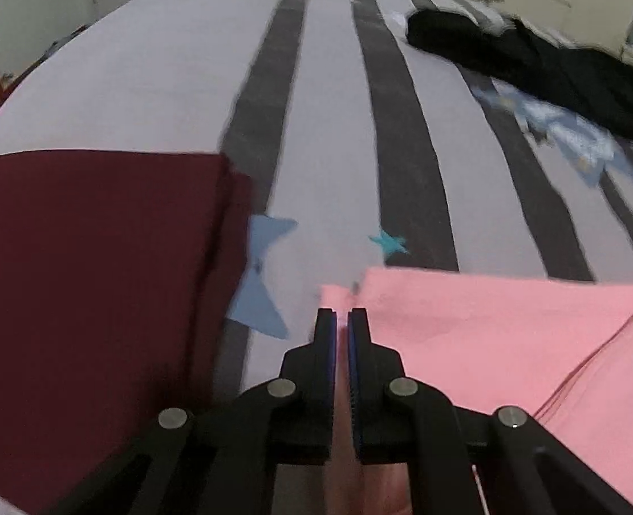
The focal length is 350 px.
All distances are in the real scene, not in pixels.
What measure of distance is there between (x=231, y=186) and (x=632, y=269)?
278 millimetres

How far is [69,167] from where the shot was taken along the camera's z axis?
153 millimetres

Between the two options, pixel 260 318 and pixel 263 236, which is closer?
pixel 260 318

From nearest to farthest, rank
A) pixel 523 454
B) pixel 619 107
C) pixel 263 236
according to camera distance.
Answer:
1. pixel 523 454
2. pixel 263 236
3. pixel 619 107

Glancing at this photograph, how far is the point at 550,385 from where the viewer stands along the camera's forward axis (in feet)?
0.407

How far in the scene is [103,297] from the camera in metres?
0.121

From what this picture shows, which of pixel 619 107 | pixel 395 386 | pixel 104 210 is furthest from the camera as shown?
pixel 619 107

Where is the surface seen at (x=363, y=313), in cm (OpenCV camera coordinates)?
(1.6, 1.9, 11.6)

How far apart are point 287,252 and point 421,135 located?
14.0 centimetres

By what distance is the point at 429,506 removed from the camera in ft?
0.152

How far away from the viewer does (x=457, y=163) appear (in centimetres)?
22.2

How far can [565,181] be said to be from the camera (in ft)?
0.743

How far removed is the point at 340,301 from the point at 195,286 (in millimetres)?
61

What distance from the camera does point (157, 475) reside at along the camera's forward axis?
52mm

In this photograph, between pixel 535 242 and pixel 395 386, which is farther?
pixel 535 242

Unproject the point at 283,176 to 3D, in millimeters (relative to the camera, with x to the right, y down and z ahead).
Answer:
(-20, -48, 203)

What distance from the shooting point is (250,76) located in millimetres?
269

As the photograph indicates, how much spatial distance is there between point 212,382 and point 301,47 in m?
0.318

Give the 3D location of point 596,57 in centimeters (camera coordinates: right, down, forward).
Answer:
(37.4, -26.0, 29.7)

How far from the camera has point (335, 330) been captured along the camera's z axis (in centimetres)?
11.0

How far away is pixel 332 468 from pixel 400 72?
0.314m

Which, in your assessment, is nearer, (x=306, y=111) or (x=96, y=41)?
(x=306, y=111)

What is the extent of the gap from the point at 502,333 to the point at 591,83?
1.286 ft
